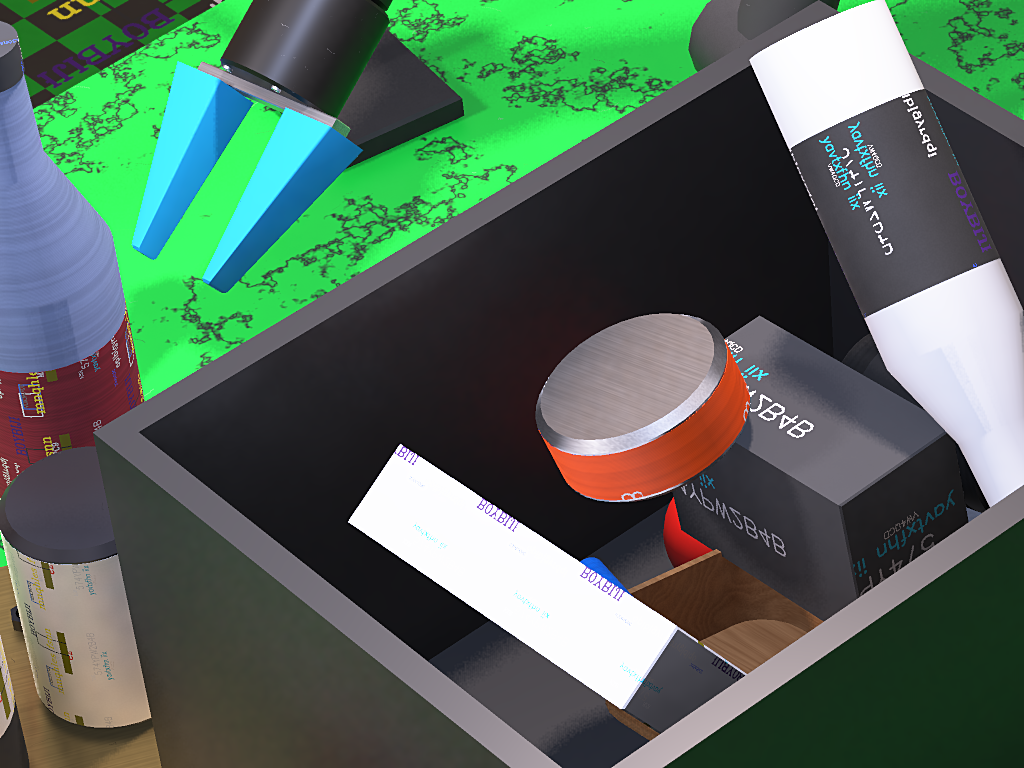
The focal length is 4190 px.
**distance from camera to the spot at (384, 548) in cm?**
roughly 182 cm

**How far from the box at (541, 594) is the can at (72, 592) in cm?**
roughly 26 cm

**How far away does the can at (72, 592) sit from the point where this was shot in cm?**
roughly 181 cm

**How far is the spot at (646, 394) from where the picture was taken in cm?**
roughly 171 cm

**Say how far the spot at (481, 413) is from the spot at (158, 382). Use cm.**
roughly 27 cm

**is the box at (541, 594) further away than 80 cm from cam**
yes

